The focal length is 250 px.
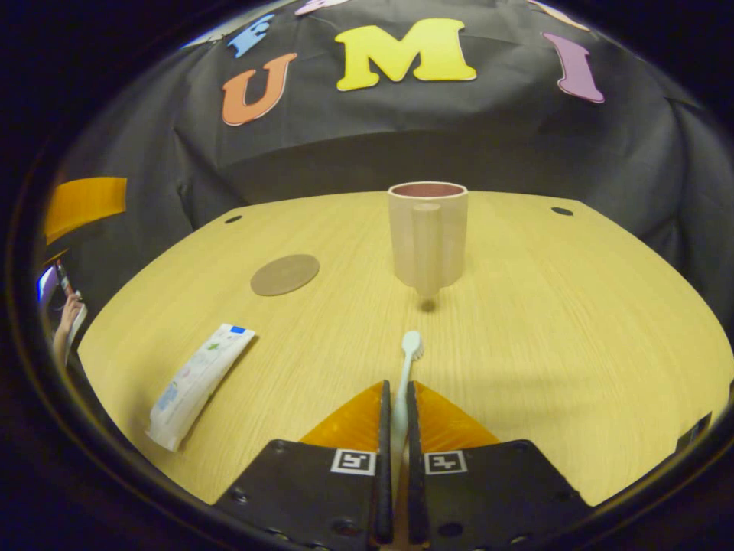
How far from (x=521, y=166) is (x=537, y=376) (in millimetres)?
587

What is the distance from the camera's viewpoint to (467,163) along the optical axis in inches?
20.32

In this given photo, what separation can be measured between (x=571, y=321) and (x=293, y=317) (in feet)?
0.93

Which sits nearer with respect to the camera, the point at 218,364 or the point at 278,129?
the point at 218,364

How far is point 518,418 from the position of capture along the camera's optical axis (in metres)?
0.12

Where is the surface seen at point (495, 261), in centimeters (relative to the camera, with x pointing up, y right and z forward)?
(2.2, 16.3, 28.1)

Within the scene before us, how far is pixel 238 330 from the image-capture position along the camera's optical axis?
224 millimetres

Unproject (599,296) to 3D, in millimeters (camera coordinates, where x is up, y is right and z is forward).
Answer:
(-26, 269, 187)

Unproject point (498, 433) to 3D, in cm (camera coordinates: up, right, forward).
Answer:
(-12.0, 8.2, 11.1)

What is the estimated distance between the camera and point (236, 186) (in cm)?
63.6

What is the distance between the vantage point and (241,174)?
60.3 cm

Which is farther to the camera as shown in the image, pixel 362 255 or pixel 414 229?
pixel 362 255

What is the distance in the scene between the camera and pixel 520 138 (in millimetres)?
419

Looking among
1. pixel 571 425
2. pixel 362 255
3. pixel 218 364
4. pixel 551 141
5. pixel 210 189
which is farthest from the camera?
pixel 210 189

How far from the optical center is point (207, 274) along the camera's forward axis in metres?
0.36

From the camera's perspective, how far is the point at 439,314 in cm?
22.0

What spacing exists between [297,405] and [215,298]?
0.733 ft

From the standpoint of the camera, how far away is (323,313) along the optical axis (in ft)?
0.81

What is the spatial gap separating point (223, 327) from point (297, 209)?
426mm

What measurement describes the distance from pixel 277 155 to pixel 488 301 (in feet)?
2.10

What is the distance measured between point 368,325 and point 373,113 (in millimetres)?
572

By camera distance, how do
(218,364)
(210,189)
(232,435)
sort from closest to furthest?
1. (232,435)
2. (218,364)
3. (210,189)

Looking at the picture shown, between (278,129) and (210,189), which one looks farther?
(210,189)
